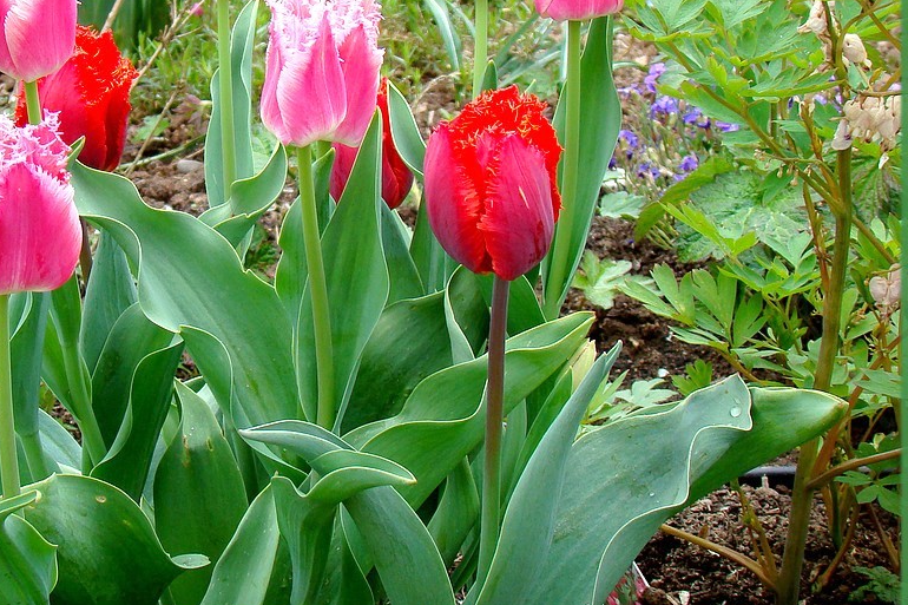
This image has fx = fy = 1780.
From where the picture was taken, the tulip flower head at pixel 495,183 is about 67.8 centimeters away.
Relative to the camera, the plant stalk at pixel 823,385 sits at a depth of 87.3 centimeters.
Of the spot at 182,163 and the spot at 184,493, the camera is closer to the spot at 184,493.
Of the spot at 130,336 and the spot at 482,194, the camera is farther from the spot at 130,336.
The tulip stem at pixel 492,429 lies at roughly 71.6 centimeters from the camera.
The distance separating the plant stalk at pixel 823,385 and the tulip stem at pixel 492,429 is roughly 23.9 centimeters.
